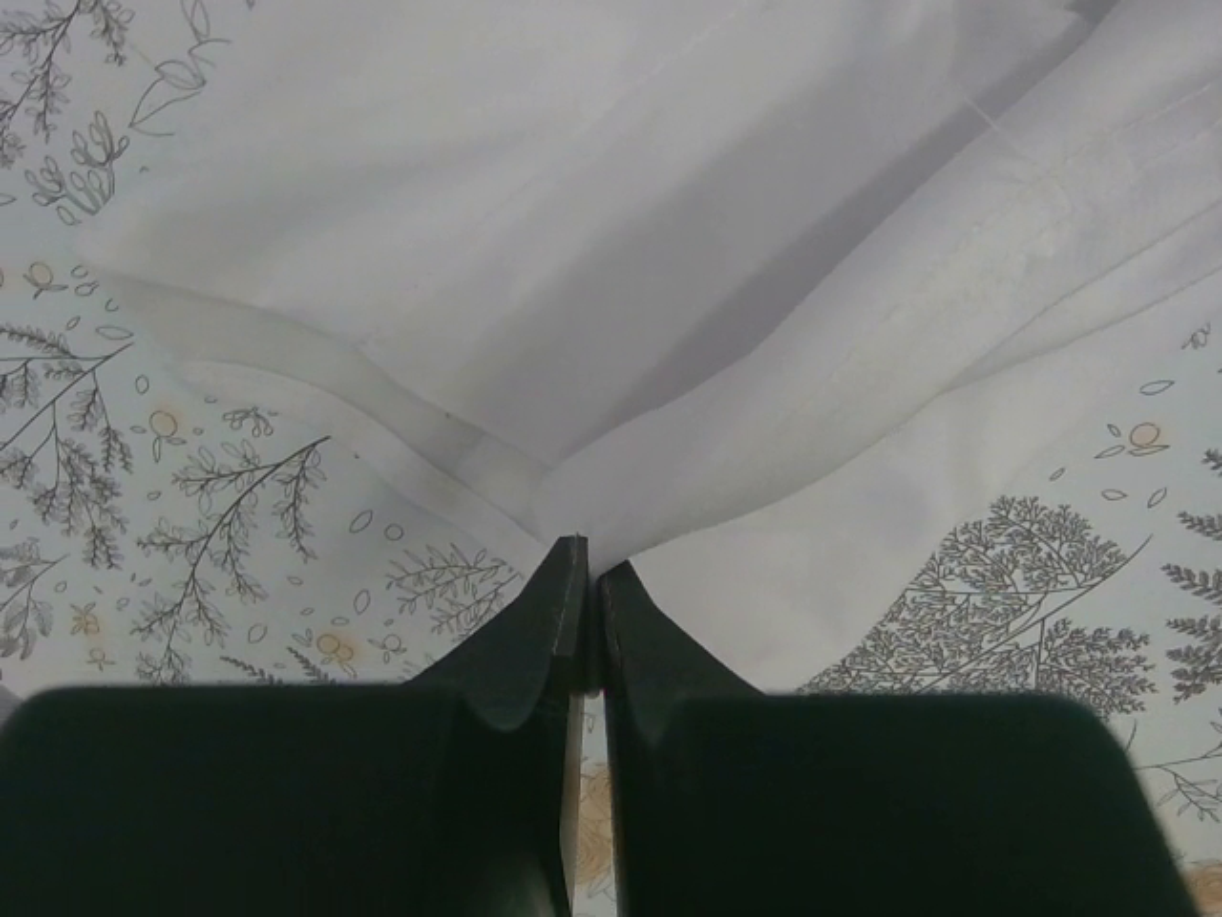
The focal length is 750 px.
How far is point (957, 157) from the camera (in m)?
0.168
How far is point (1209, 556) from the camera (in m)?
0.223
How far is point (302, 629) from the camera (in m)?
0.267
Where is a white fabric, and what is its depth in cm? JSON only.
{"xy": [562, 214], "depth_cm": 20.2}
